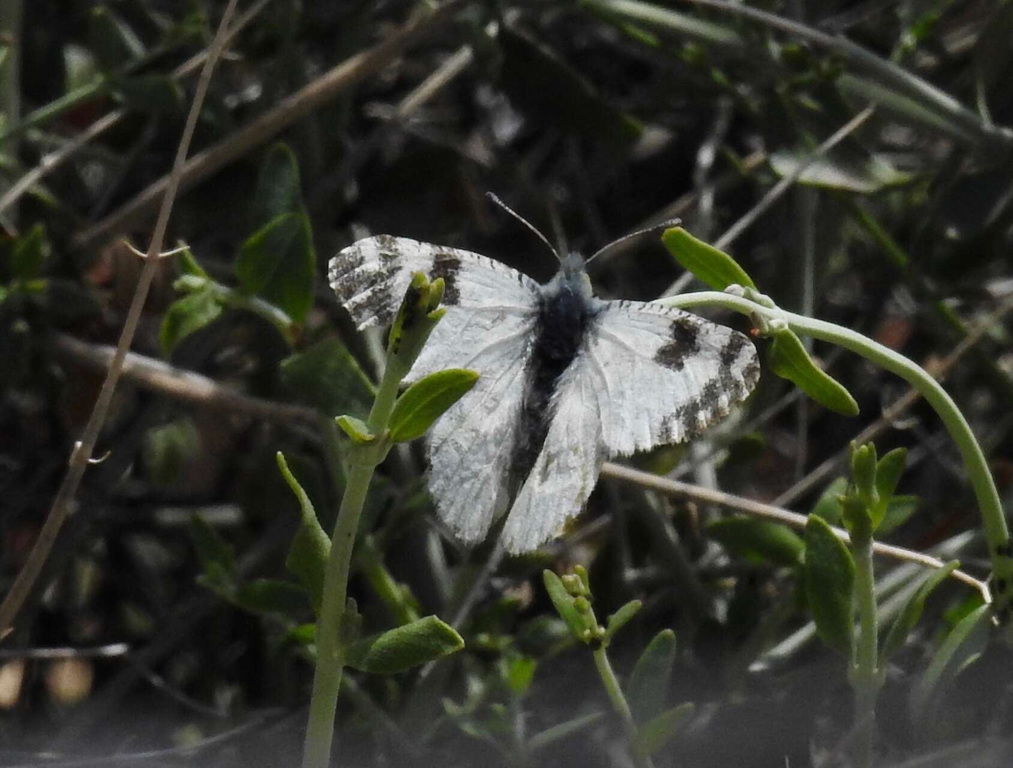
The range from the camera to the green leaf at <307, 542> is 6.6 inches.
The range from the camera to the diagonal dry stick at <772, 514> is 8.2 inches.
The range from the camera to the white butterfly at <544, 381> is 8.1 inches.
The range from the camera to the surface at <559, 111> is 10.2 inches.
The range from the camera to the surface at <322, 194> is 10.1 inches.
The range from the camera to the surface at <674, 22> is 9.5 inches.
